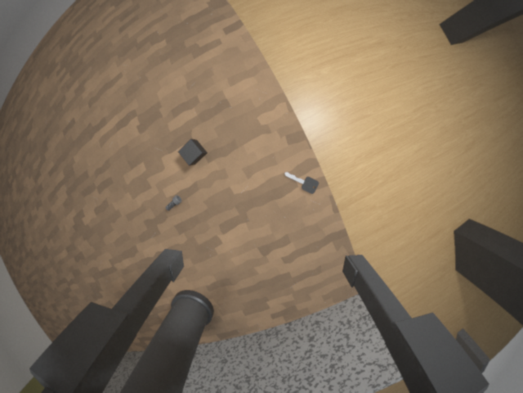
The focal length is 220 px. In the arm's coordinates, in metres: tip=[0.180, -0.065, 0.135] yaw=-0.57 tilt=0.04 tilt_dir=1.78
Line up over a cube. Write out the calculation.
Cube: at (192, 151)
Where the gripper would land: (269, 194)
Error right in the picture ~ -0.117 m
Error up in the picture ~ 0.066 m
Picture right, in the arm's axes = (cos(yaw), sin(yaw)) = (cos(-0.57), sin(-0.57)) = (0.842, -0.540)
Picture up, in the arm's axes = (-sin(yaw), cos(yaw)) = (0.540, 0.842)
Move = error right * picture right + error up * picture up = -0.117 * (0.842, -0.540) + 0.066 * (0.540, 0.842) = (-0.063, 0.119) m
Goal = tip + move = (0.180, -0.065) + (-0.063, 0.119) = (0.117, 0.054) m
Length of the move = sqrt((-0.063)**2 + 0.119**2) = 0.135 m
Lined up before the move (within 0.02 m)? 0.135 >= 0.02, so no
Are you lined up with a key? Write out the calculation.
Key: at (306, 182)
Where the gripper would land: (269, 194)
Error right in the picture ~ 0.056 m
Error up in the picture ~ 0.020 m
Picture right, in the arm's axes = (cos(yaw), sin(yaw)) = (cos(-0.57), sin(-0.57)) = (0.842, -0.540)
Picture up, in the arm's axes = (-sin(yaw), cos(yaw)) = (0.540, 0.842)
Move = error right * picture right + error up * picture up = 0.056 * (0.842, -0.540) + 0.020 * (0.540, 0.842) = (0.058, -0.013) m
Goal = tip + move = (0.180, -0.065) + (0.058, -0.013) = (0.238, -0.078) m
Length of the move = sqrt(0.058**2 + (-0.013)**2) = 0.059 m
Lined up (within 0.02 m)? 0.059 >= 0.02, so no
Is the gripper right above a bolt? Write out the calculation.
Bolt: at (173, 202)
Where the gripper would land: (269, 194)
Error right in the picture ~ -0.160 m
Error up in the picture ~ -0.017 m
Picture right, in the arm's axes = (cos(yaw), sin(yaw)) = (cos(-0.57), sin(-0.57)) = (0.842, -0.540)
Picture up, in the arm's axes = (-sin(yaw), cos(yaw)) = (0.540, 0.842)
Move = error right * picture right + error up * picture up = -0.160 * (0.842, -0.540) + (-0.017) * (0.540, 0.842) = (-0.144, 0.072) m
Goal = tip + move = (0.180, -0.065) + (-0.144, 0.072) = (0.036, 0.007) m
Length of the move = sqrt((-0.144)**2 + 0.072**2) = 0.161 m
Lined up (within 0.02 m)? 0.161 >= 0.02, so no
